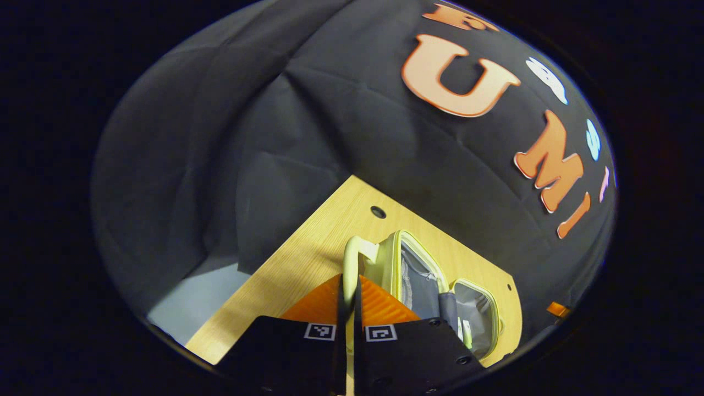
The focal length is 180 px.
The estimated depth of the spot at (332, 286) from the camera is 11.7 cm.
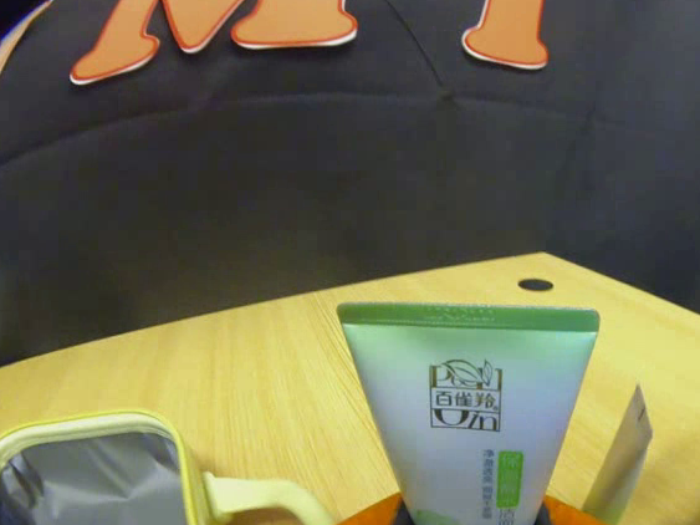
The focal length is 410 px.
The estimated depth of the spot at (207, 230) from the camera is 50.8 cm.
